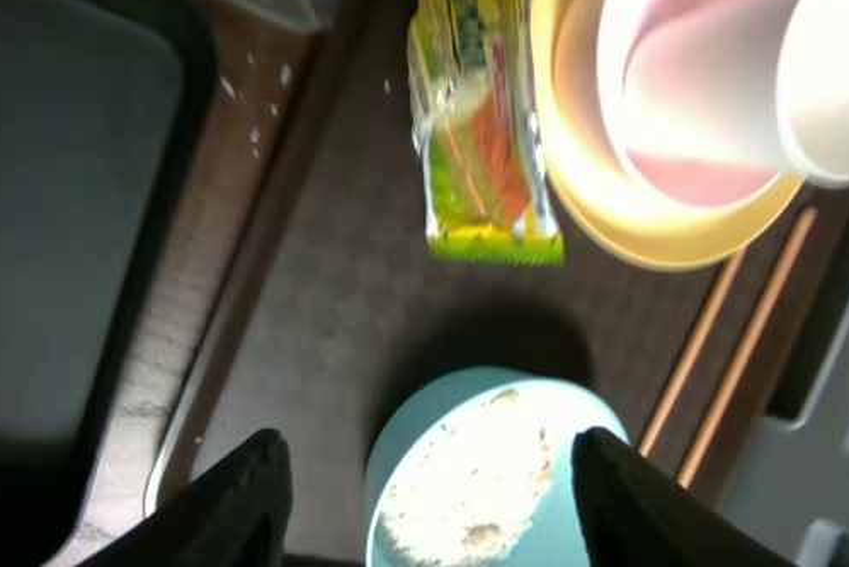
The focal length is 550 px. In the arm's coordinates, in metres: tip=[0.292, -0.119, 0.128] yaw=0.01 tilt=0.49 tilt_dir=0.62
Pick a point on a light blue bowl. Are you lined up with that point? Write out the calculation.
Light blue bowl: at (460, 389)
Going straight down, the gripper lands at: (289, 289)
Gap right in the picture ~ 0.064 m
Gap up in the picture ~ -0.042 m
Picture right, in the arm's axes = (cos(yaw), sin(yaw)) = (cos(0.01), sin(0.01)) = (1.000, 0.010)
Picture up, in the arm's axes = (-sin(yaw), cos(yaw)) = (-0.010, 1.000)
Move = gap right * picture right + gap up * picture up = 0.064 * (1.000, 0.010) + (-0.042) * (-0.010, 1.000) = (0.064, -0.041) m
Goal = tip + move = (0.292, -0.119) + (0.064, -0.041) = (0.356, -0.160) m
Length of the move = sqrt(0.064**2 + (-0.041)**2) = 0.076 m
Lined up (within 0.02 m)? 0.076 >= 0.02, so no
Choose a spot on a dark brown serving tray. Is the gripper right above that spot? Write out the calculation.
Dark brown serving tray: at (353, 317)
Going straight down, the gripper lands at: (289, 289)
Gap right in the picture ~ 0.025 m
Gap up in the picture ~ -0.013 m
Picture right, in the arm's axes = (cos(yaw), sin(yaw)) = (cos(0.01), sin(0.01)) = (1.000, 0.010)
Picture up, in the arm's axes = (-sin(yaw), cos(yaw)) = (-0.010, 1.000)
Move = gap right * picture right + gap up * picture up = 0.025 * (1.000, 0.010) + (-0.013) * (-0.010, 1.000) = (0.025, -0.013) m
Goal = tip + move = (0.292, -0.119) + (0.025, -0.013) = (0.317, -0.132) m
Length of the move = sqrt(0.025**2 + (-0.013)**2) = 0.028 m
Lined up (within 0.02 m)? 0.028 >= 0.02, so no
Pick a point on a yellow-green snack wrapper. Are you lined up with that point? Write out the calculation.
Yellow-green snack wrapper: at (475, 131)
Going straight down, the gripper lands at: (289, 289)
Gap right in the picture ~ 0.069 m
Gap up in the picture ~ 0.061 m
Picture right, in the arm's axes = (cos(yaw), sin(yaw)) = (cos(0.01), sin(0.01)) = (1.000, 0.010)
Picture up, in the arm's axes = (-sin(yaw), cos(yaw)) = (-0.010, 1.000)
Move = gap right * picture right + gap up * picture up = 0.069 * (1.000, 0.010) + 0.061 * (-0.010, 1.000) = (0.068, 0.062) m
Goal = tip + move = (0.292, -0.119) + (0.068, 0.062) = (0.360, -0.057) m
Length of the move = sqrt(0.068**2 + 0.062**2) = 0.092 m
Lined up (within 0.02 m)? 0.092 >= 0.02, so no
